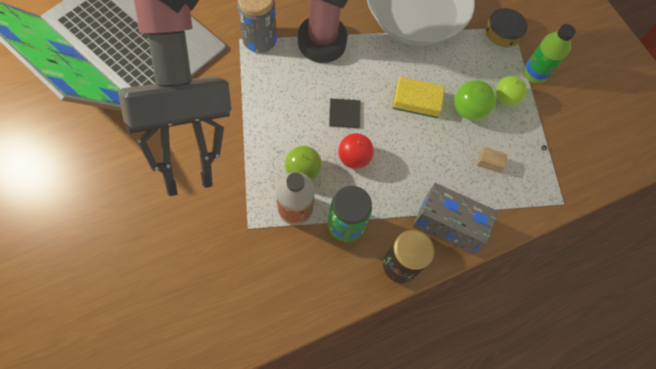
How far away does the laptop located at (93,48) sit from the point where this was shot (inches)?
41.5 inches.

Find the distance between the laptop located at (93,48) and the sponge located at (419,97). I need it in inches.
26.7 inches.

Using depth, how far is the bottle located at (549,54) from the can located at (506,27) (inches)?
5.4 inches.

Between the spot at (36,8) and the spot at (553,349), how far is it (inches)?
71.3 inches.

Find the depth of the bottle located at (549,54). I need it in inches.
40.0 inches.

Estimate depth: the spot at (36,8). I need it in inches.
43.3 inches.

What is the depth value of the can located at (506,27) (inches)?
43.7 inches.

